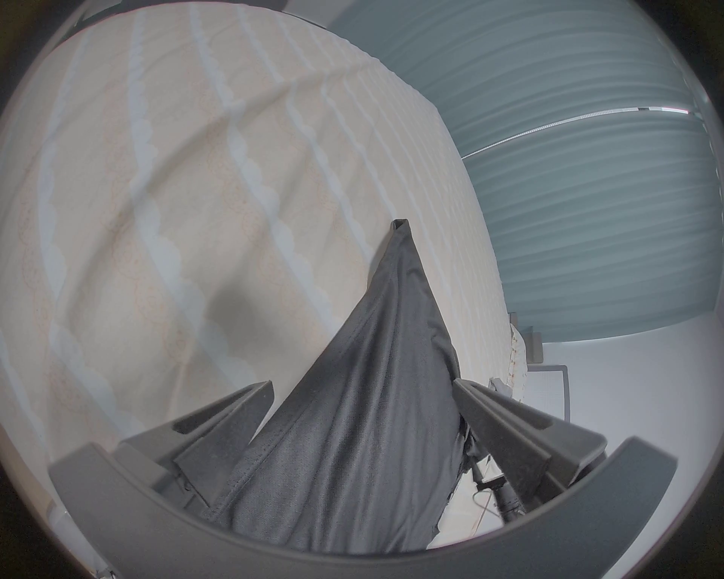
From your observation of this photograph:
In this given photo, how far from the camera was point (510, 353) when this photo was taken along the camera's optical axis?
1.033 metres

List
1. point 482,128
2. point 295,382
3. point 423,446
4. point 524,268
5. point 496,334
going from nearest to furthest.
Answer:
1. point 295,382
2. point 423,446
3. point 496,334
4. point 482,128
5. point 524,268

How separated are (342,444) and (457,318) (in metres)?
0.310

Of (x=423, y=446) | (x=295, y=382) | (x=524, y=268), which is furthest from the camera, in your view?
(x=524, y=268)

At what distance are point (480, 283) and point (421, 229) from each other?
400 millimetres

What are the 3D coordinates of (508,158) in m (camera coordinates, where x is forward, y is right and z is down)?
(0.888, 0.914, -0.810)

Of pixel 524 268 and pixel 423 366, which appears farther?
pixel 524 268

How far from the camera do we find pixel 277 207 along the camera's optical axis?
13.1 cm

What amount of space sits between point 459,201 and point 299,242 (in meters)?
0.576

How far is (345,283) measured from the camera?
0.556 ft

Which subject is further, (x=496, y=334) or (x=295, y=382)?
(x=496, y=334)

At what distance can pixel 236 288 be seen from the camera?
0.107 metres

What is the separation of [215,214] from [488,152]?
1.471 metres

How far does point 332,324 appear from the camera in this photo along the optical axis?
6.04 inches

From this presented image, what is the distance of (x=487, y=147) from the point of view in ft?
3.003

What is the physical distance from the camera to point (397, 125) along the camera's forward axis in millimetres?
315

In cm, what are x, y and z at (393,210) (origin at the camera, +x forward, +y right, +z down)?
(24.2, 4.2, -10.2)

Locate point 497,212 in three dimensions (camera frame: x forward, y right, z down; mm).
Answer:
(1109, 932, -523)

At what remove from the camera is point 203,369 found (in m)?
0.086

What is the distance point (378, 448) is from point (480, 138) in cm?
151.5

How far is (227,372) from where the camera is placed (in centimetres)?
9.6

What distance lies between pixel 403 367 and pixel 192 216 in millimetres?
226

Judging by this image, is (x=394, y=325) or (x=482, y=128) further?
(x=482, y=128)
